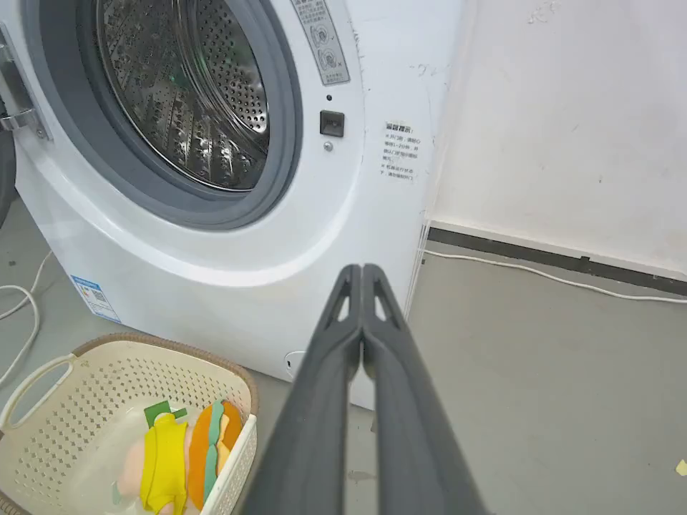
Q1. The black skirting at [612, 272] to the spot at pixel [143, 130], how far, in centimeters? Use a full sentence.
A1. The black skirting at [612, 272] and the spot at pixel [143, 130] sit about 103 cm from each other.

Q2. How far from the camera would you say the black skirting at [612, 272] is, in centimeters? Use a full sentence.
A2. From where the picture was taken, the black skirting at [612, 272] is about 83 cm away.

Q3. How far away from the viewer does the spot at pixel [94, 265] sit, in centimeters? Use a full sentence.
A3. The spot at pixel [94, 265] lies at roughly 59 cm from the camera.

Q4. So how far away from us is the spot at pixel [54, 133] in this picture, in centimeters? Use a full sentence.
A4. The spot at pixel [54, 133] is at a depth of 46 cm.

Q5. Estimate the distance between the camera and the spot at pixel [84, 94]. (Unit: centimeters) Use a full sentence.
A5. The distance between the lens and the spot at pixel [84, 94] is 44 cm.

